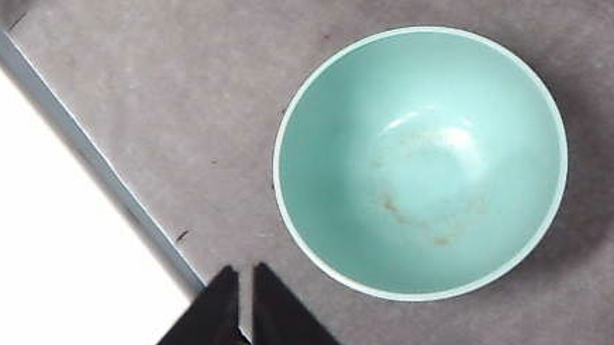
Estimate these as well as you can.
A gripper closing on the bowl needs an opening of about 120 mm.
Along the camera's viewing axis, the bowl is 318 mm out.
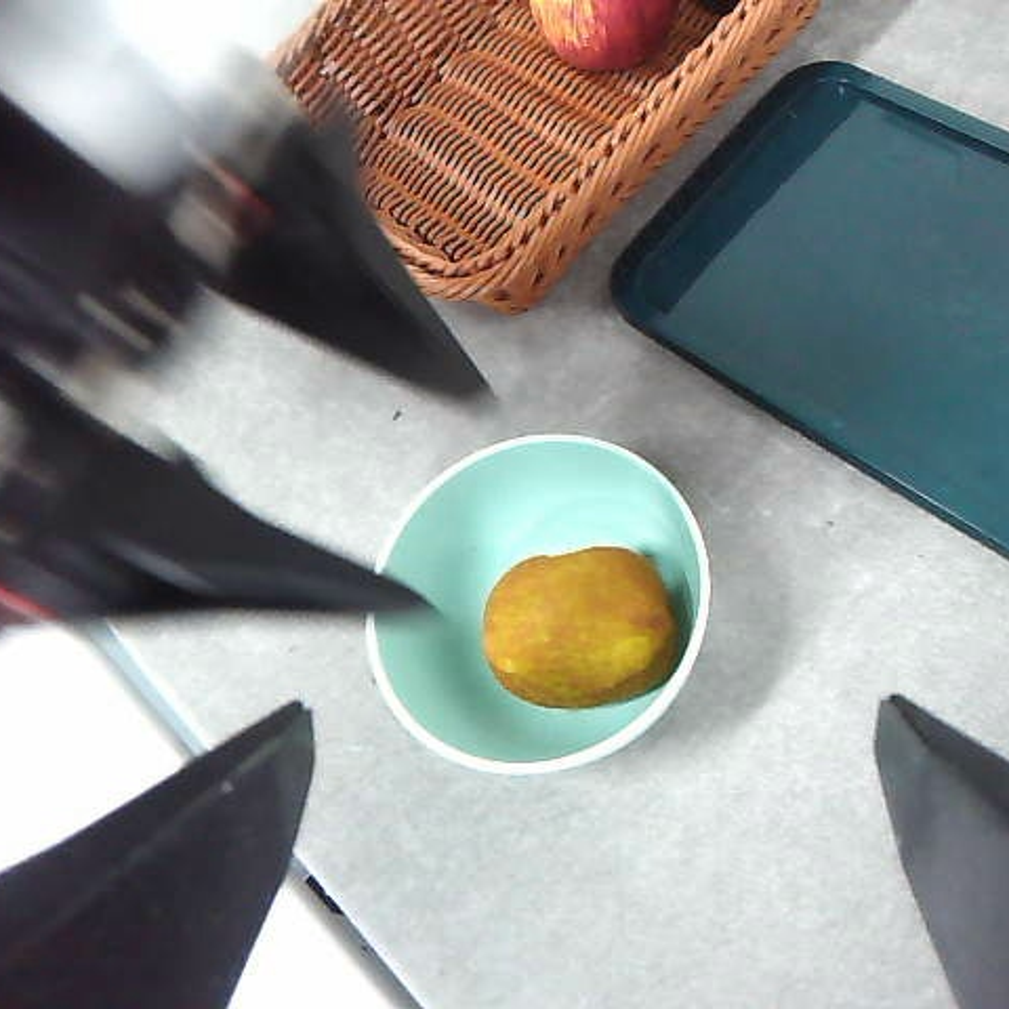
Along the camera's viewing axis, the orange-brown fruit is 320 mm out.
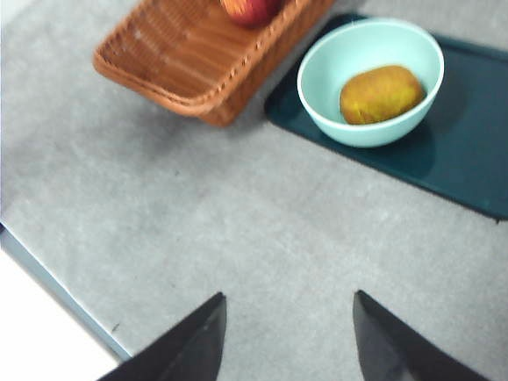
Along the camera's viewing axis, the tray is 335 mm out.
